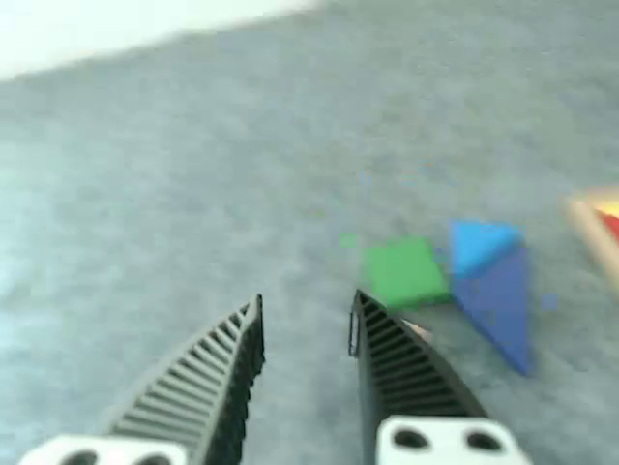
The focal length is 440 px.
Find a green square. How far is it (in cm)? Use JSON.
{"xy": [406, 271], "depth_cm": 20.9}
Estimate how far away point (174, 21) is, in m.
0.49
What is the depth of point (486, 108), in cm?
26.5
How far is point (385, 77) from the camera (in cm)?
29.4
